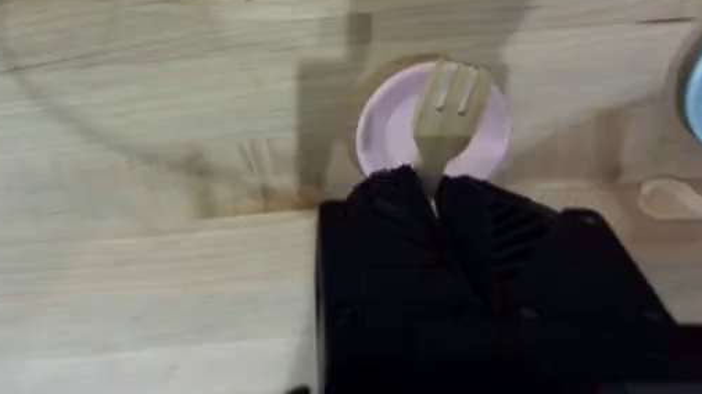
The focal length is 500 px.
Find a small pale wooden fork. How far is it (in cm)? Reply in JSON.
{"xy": [454, 100], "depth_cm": 19.7}
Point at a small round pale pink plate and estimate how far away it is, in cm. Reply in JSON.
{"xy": [386, 143], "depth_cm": 26.5}
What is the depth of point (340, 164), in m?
0.276
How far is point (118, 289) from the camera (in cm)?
30.2
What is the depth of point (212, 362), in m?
0.328
